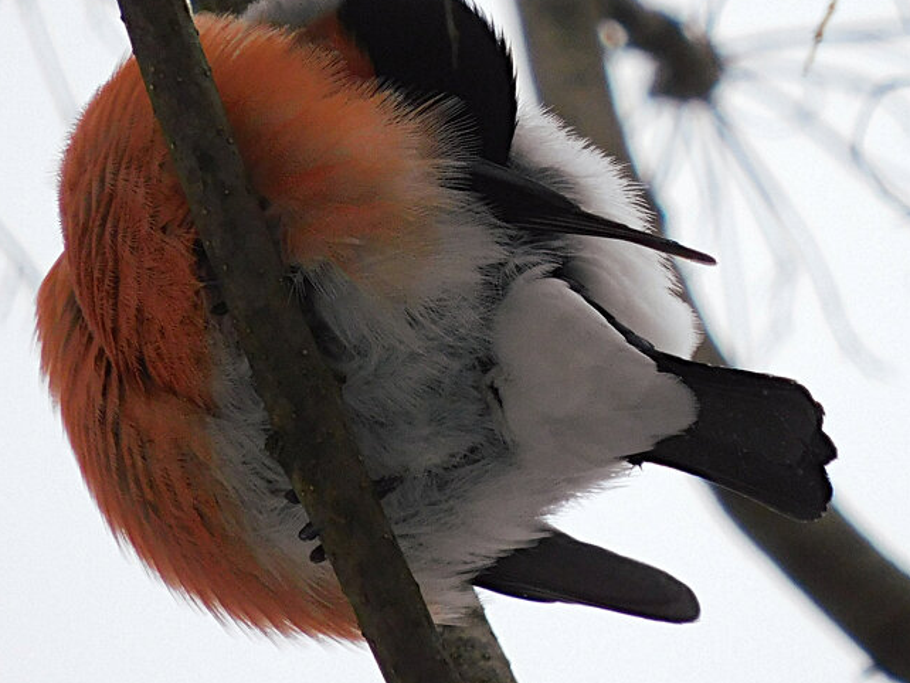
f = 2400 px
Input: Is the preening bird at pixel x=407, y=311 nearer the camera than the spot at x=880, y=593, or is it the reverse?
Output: preening bird at pixel x=407, y=311
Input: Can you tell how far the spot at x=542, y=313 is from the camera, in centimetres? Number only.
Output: 36.9
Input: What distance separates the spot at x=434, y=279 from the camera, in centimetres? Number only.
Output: 36.0
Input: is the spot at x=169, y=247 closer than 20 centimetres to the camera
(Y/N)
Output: N
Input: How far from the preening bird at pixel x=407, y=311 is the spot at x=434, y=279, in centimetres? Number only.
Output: 0.6
